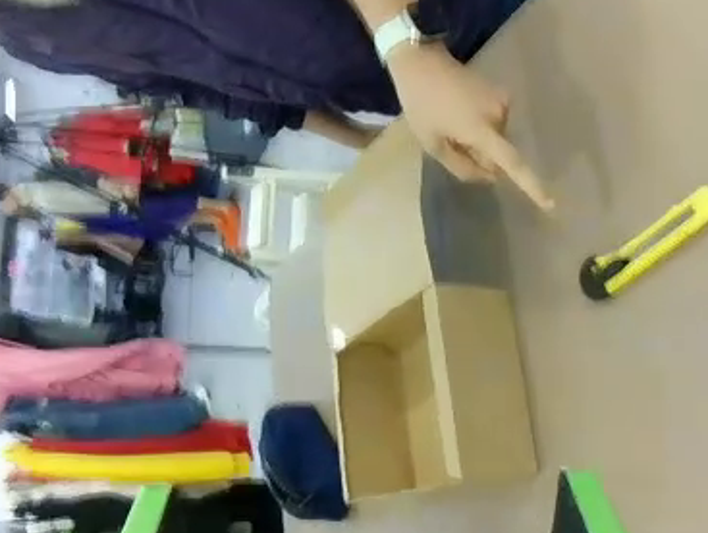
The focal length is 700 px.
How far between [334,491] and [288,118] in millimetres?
518

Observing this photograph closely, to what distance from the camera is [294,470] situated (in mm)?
963

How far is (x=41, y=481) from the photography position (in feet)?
6.302

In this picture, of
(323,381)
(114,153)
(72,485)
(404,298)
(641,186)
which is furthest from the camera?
(114,153)

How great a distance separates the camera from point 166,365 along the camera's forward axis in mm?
2305

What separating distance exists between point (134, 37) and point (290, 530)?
2.723 ft

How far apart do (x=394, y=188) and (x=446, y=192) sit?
8.6 centimetres

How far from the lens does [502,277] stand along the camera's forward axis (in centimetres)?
67.4

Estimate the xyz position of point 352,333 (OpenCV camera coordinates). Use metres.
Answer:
(-0.002, 0.075, 0.781)

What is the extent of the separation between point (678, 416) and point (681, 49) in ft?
0.911

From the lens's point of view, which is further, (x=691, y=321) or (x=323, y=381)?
(x=323, y=381)

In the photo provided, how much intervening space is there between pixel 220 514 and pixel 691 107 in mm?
1994

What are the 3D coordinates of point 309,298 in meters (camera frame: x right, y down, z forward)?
(-0.072, 0.052, 1.138)

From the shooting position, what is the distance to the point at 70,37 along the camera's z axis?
73.4 centimetres

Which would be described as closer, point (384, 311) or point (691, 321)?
point (691, 321)

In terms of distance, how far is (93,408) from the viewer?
207.2cm

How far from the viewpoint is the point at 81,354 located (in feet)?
7.235

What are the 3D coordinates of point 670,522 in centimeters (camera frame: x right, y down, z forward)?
(23.5, 18.8, 45.7)

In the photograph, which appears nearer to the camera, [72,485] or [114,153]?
[72,485]

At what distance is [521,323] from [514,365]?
41 mm

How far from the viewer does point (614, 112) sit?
0.546 m

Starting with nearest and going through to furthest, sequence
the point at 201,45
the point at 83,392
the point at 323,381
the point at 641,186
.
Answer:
the point at 641,186 < the point at 201,45 < the point at 323,381 < the point at 83,392

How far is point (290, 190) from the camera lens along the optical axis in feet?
10.442
